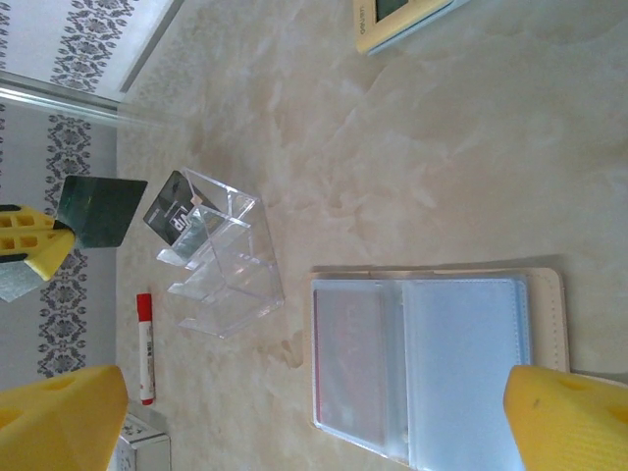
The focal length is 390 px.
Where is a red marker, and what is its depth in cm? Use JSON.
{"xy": [144, 343], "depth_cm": 51.2}
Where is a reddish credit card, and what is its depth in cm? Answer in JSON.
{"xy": [351, 358], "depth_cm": 23.1}
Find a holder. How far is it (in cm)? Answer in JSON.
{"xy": [461, 364], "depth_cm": 17.7}
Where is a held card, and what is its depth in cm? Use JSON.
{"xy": [100, 210], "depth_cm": 28.3}
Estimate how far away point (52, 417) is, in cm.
6.9
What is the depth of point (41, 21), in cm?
55.2
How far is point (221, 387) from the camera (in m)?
0.368
